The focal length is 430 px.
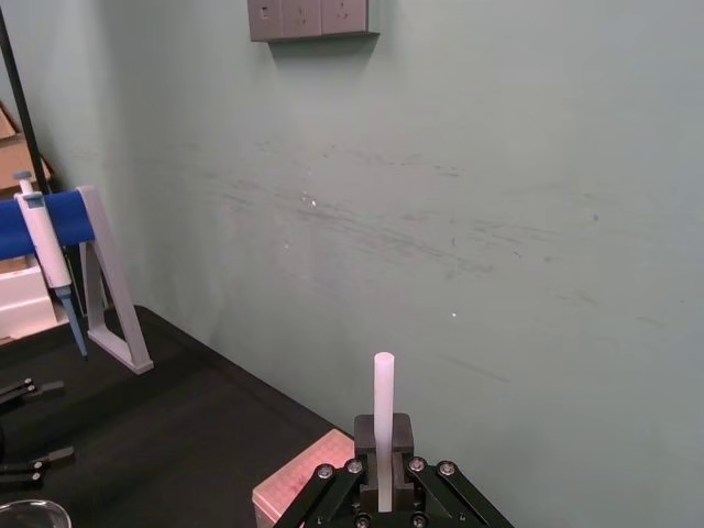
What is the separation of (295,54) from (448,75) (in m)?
0.311

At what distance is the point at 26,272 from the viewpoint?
1.532 metres

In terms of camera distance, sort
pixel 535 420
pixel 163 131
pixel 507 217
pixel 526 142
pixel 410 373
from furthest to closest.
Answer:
pixel 163 131 → pixel 410 373 → pixel 535 420 → pixel 507 217 → pixel 526 142

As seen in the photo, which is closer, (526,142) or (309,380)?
(526,142)

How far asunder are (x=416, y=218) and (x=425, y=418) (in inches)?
15.76

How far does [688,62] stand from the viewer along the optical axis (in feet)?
1.494

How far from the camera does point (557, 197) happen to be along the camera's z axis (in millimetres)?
575

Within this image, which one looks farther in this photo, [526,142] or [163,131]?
[163,131]

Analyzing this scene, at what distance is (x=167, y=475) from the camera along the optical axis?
1.612ft

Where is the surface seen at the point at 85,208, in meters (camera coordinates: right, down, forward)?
(-0.375, -0.087, 0.594)

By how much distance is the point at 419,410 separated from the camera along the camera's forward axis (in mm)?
852

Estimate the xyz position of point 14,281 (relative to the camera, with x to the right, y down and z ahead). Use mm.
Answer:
(-1204, 36, 1513)

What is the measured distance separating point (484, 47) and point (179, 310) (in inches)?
46.27

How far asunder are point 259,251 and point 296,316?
0.176m

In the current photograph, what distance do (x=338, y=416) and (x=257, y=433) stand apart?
496 mm

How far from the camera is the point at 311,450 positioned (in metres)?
0.460

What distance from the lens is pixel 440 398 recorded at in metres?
0.808

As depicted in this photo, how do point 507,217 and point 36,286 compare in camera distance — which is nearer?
point 507,217

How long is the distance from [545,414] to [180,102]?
1023mm

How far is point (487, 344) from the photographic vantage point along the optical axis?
0.709m

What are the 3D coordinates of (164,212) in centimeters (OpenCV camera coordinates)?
(-55.7, -16.9, 125.2)

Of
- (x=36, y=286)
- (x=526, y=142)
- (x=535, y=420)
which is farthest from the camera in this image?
(x=36, y=286)

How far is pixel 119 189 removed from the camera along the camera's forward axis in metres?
1.397
